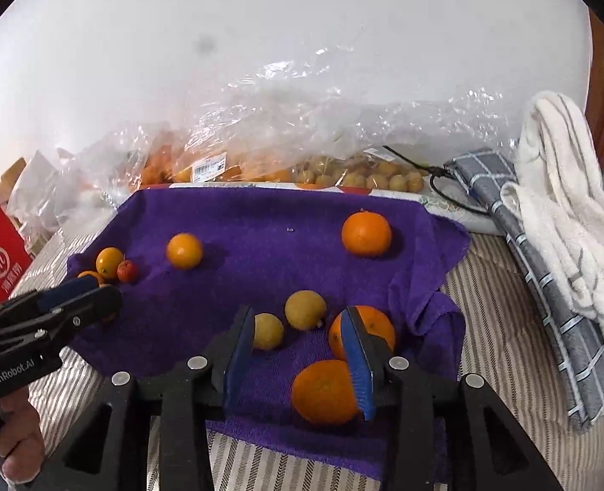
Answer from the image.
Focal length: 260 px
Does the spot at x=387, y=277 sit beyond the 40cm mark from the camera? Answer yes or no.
no
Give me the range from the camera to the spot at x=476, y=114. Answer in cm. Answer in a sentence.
The camera sees the spot at x=476, y=114 at a depth of 19.9cm.
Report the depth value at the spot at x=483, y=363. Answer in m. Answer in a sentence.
From the viewpoint of this photo, the spot at x=483, y=363 is 0.144m away.
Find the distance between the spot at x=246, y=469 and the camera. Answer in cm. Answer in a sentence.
Measured from the camera, the spot at x=246, y=469 is 11.1cm away.
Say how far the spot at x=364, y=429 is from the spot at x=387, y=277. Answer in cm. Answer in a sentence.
distance from the spot at x=364, y=429 to the spot at x=387, y=277 is roughly 11.8cm
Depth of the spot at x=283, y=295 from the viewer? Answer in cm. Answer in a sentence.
The distance from the camera to the spot at x=283, y=295 is 20.0cm.
